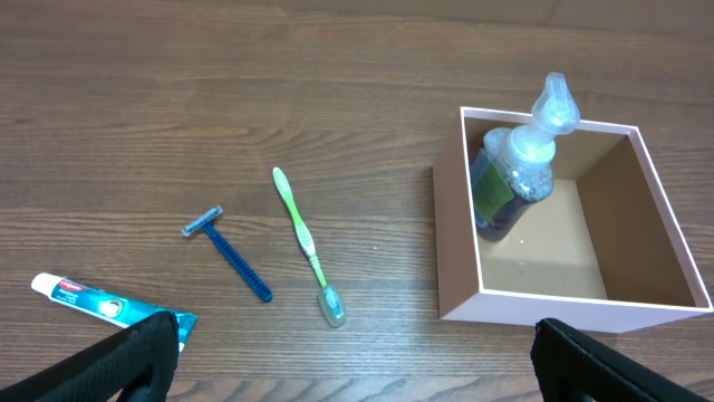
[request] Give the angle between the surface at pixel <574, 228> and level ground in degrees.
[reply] 0°
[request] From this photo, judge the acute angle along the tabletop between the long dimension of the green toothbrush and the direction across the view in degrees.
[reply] 65°
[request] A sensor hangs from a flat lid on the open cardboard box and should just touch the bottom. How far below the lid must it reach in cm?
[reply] 9.9 centimeters
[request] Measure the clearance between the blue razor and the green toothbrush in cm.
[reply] 4.2 centimeters
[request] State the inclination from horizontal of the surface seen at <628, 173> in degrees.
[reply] 89°
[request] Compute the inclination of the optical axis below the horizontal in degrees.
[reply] 60°
